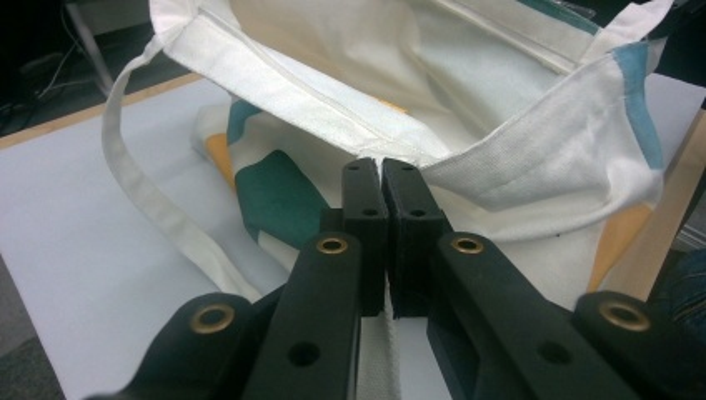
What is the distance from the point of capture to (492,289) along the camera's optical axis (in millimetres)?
62

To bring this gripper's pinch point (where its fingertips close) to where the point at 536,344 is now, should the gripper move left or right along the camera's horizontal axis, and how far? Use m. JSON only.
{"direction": "right", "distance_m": 0.022}

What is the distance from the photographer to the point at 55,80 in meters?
1.636

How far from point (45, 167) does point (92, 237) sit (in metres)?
0.119

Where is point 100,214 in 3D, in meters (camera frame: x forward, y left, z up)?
(0.322, 0.226, -0.012)

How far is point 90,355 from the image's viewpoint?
9.47 inches

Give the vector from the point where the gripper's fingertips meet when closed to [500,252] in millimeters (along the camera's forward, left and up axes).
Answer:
(-35, -25, -15)

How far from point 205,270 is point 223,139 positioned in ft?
0.468

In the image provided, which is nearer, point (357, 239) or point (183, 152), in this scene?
point (357, 239)

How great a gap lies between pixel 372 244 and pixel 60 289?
29.9 cm

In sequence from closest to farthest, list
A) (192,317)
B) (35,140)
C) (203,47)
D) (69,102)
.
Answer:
(192,317)
(203,47)
(35,140)
(69,102)

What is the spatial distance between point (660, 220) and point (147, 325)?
473mm

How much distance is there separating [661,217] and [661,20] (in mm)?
202

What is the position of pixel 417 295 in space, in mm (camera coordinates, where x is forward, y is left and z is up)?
(88, -16, -23)

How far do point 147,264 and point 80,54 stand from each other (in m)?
1.982

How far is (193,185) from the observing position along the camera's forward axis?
35.4cm

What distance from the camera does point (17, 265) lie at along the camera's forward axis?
28.2 cm

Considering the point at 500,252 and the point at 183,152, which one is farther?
the point at 183,152

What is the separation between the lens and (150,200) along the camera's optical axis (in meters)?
0.251

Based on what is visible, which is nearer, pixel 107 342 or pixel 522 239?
pixel 522 239

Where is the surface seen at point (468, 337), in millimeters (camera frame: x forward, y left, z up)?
(64, -20, -24)

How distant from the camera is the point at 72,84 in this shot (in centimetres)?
164.7

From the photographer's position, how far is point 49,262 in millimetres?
286

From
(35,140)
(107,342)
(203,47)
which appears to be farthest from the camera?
(35,140)

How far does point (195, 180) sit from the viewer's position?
35.9 centimetres

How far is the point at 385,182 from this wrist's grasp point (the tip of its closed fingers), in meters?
0.005

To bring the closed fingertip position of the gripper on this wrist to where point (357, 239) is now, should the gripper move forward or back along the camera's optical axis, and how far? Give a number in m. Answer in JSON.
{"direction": "back", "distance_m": 0.023}
